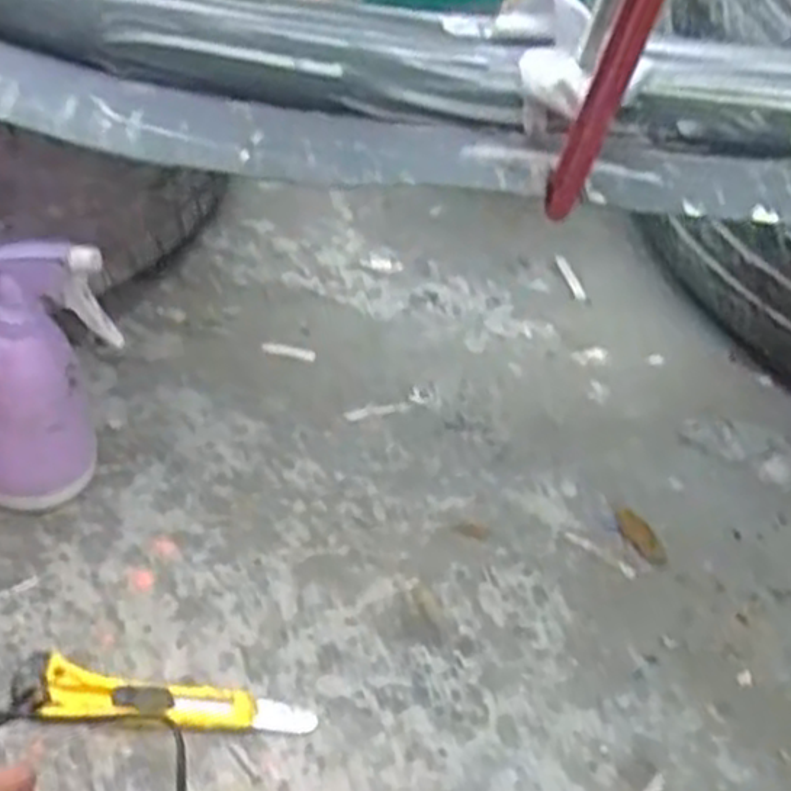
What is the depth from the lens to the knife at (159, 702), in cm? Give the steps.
Edges: (36, 699), (317, 718)
Real span across the view ≈ 17.0 cm
Span in pixels = √((317 − 36)² + (718 − 699)²) = 282 px
Focal length ≈ 1050 px
Distance from the camera = focal length × real span / span in pixels = 1050 × 17.0 / 282 = 63.3 cm
